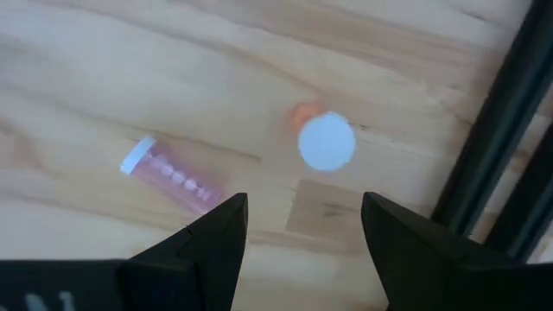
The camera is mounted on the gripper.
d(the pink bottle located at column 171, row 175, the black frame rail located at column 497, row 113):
219 mm
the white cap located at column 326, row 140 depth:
128 mm
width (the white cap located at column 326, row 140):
26 mm
